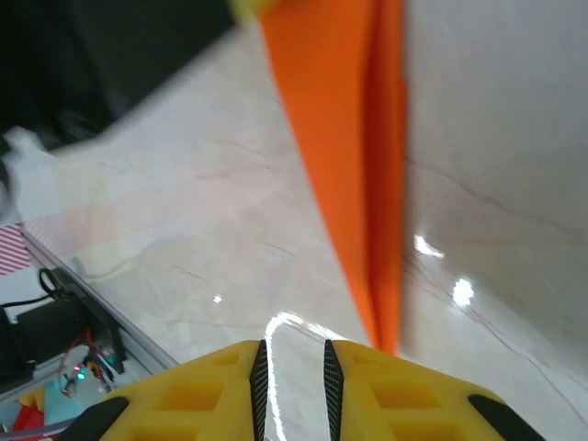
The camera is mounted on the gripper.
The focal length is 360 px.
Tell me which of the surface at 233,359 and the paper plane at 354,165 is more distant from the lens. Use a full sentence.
Between the surface at 233,359 and the paper plane at 354,165, the object deeper in the scene is the paper plane at 354,165.
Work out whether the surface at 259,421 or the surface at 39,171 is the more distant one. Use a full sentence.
Comparing how far the surface at 259,421 and the surface at 39,171 are from the camera, the farther is the surface at 39,171.
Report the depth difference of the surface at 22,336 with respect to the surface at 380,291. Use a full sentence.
From the camera, the surface at 22,336 is more distant than the surface at 380,291 by 25.8 centimetres.
